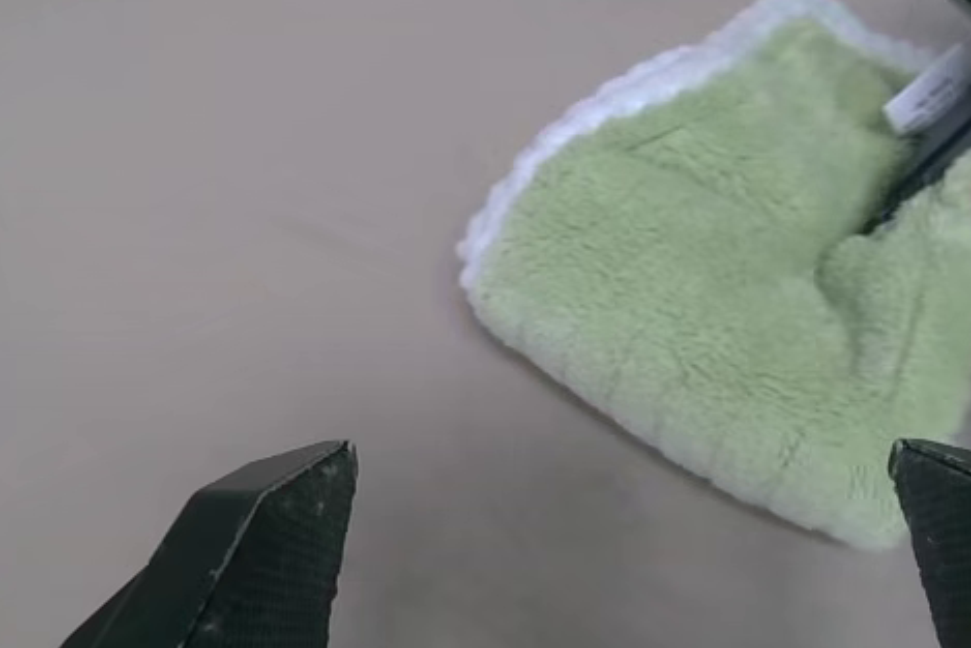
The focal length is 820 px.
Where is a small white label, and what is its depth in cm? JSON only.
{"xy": [916, 108], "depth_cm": 20.2}
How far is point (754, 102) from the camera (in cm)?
20.4
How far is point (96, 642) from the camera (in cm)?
6.2
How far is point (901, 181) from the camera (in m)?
0.20
